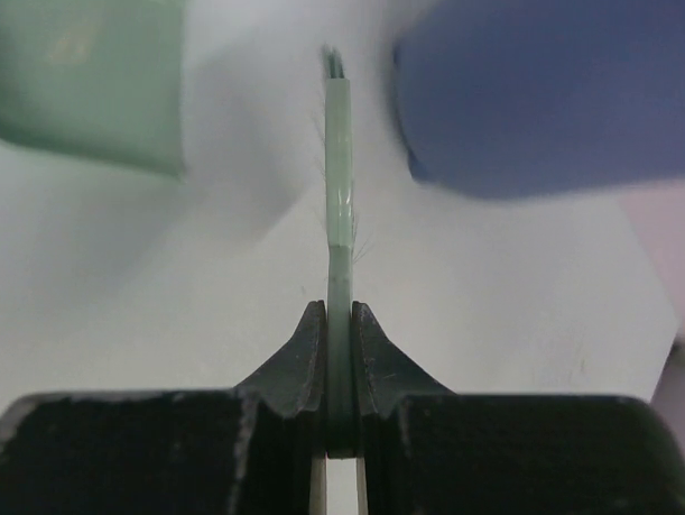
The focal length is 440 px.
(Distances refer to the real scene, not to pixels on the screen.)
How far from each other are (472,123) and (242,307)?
0.731 feet

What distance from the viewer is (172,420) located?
34mm

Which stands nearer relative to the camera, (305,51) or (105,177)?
(105,177)

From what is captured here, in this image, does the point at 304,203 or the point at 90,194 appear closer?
the point at 90,194

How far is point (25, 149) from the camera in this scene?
0.267 meters

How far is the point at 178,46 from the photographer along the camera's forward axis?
1.048 feet

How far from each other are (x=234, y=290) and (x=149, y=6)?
21.1cm

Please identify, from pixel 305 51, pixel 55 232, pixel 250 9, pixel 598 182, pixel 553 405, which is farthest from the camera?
pixel 305 51

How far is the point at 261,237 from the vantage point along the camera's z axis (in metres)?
0.342

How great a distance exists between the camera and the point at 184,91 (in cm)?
32.0

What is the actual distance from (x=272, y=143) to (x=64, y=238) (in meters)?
0.164

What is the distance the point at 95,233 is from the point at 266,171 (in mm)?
130

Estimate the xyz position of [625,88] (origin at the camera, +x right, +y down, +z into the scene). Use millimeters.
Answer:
(157, -94, 241)

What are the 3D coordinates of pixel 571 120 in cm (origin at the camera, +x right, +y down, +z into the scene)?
(14.5, -8.7, 27.6)

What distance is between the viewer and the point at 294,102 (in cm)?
36.5

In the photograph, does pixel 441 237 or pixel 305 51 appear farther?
pixel 441 237

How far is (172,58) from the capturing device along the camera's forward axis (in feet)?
1.038

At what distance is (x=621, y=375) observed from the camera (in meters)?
0.601

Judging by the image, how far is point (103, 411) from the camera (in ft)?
0.113

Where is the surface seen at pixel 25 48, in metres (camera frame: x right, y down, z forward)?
(-0.196, -0.129, 0.271)

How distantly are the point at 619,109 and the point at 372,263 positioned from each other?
0.216 metres

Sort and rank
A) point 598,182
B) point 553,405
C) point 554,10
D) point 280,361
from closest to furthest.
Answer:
point 553,405
point 280,361
point 554,10
point 598,182

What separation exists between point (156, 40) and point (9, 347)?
0.734 ft
